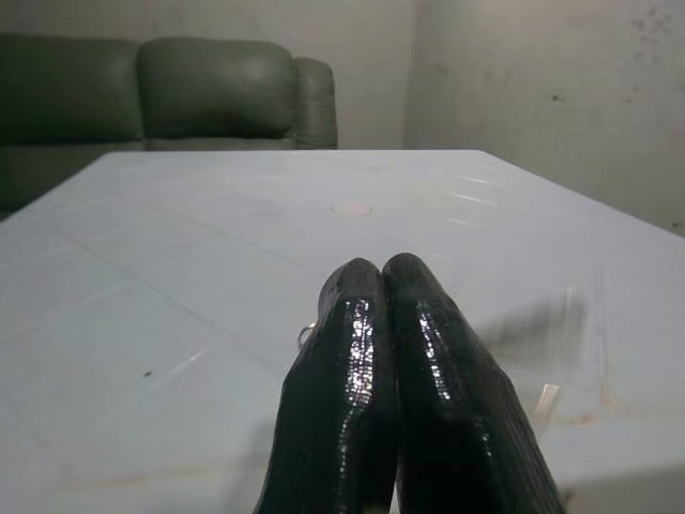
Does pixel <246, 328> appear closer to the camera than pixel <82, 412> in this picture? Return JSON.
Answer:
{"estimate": false}
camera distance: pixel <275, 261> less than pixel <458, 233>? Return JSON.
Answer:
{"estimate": true}
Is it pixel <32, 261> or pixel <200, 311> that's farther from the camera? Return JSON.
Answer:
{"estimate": "pixel <32, 261>"}
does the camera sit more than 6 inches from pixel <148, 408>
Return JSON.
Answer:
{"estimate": true}
